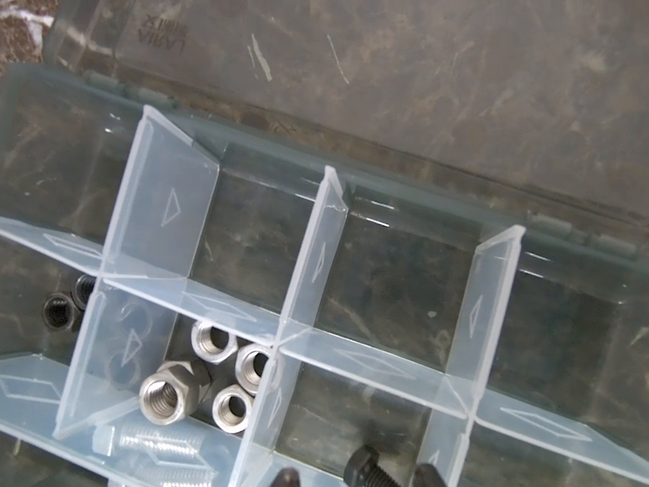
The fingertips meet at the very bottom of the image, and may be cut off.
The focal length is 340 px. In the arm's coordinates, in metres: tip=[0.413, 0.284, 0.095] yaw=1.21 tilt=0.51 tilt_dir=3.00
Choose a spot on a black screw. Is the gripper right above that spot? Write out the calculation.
Black screw: pixel (365, 475)
Spot straight below the gripper: (372, 403)
Gap right in the image ≈ -0.002 m
Gap up in the image ≈ -0.029 m
Image right, in the arm's axes = (cos(yaw), sin(yaw)) = (cos(1.21), sin(1.21)) = (0.353, 0.936)
Image up, in the arm's axes = (-sin(yaw), cos(yaw)) = (-0.936, 0.353)
Move = gap right * image right + gap up * image up = -0.002 * (0.353, 0.936) + (-0.029) * (-0.936, 0.353) = (0.026, -0.012) m
New position = tip + move = (0.413, 0.284) + (0.026, -0.012) = (0.439, 0.272) m
Length of the move = sqrt(0.026^2 + (-0.012)^2) = 0.029 m
Lined up (within 0.02 m)? 0.029 >= 0.02, so no
